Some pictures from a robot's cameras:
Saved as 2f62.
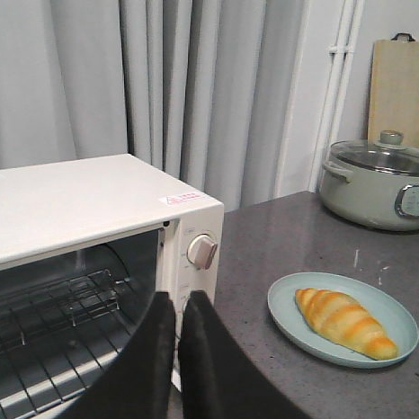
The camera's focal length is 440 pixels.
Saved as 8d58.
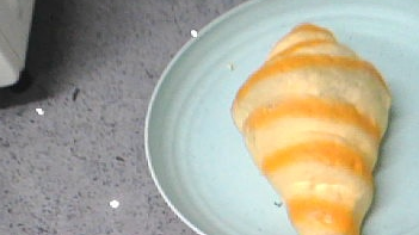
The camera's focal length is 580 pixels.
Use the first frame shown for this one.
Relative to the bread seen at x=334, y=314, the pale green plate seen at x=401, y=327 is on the right in the image.
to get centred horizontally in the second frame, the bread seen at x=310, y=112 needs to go left.
